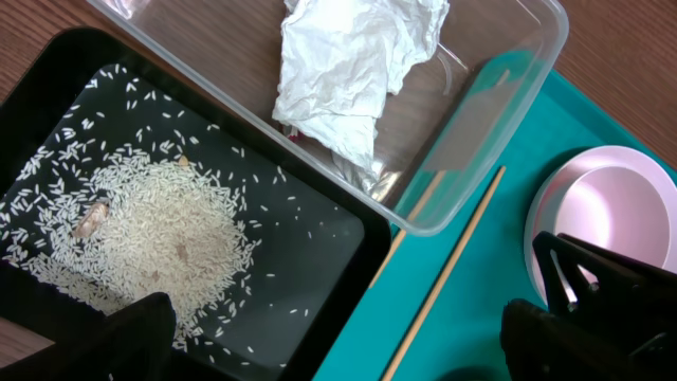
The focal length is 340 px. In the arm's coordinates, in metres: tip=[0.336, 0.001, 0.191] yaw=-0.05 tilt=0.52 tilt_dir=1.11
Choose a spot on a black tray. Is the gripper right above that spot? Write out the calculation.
Black tray: at (323, 269)
Where the gripper would land: (288, 235)
Gap right in the image ≈ 0.029 m
Gap up in the image ≈ -0.030 m
Image right, in the arm's axes = (cos(yaw), sin(yaw)) = (cos(-0.05), sin(-0.05)) = (0.999, -0.050)
Image up, in the arm's axes = (-sin(yaw), cos(yaw)) = (0.050, 0.999)
Move = gap right × image right + gap up × image up = 0.029 × (0.999, -0.050) + (-0.030) × (0.050, 0.999) = (0.027, -0.031) m
Goal = tip + move = (0.336, 0.001) + (0.027, -0.031) = (0.363, -0.030) m
Distance to move = √(0.027² + (-0.031)²) = 0.041 m
Lined up (within 0.02 m)? 0.041 ≥ 0.02, so no
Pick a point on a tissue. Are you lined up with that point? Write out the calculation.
Tissue: at (355, 41)
Where the gripper would land: (288, 235)
Gap right in the image ≈ 0.043 m
Gap up in the image ≈ 0.145 m
Image right, in the arm's axes = (cos(yaw), sin(yaw)) = (cos(-0.05), sin(-0.05)) = (0.999, -0.050)
Image up, in the arm's axes = (-sin(yaw), cos(yaw)) = (0.050, 0.999)
Move = gap right × image right + gap up × image up = 0.043 × (0.999, -0.050) + 0.145 × (0.050, 0.999) = (0.050, 0.143) m
Goal = tip + move = (0.336, 0.001) + (0.050, 0.143) = (0.386, 0.144) m
Distance to move = √(0.050² + 0.143²) = 0.151 m
Lined up (within 0.02 m)? 0.151 ≥ 0.02, so no
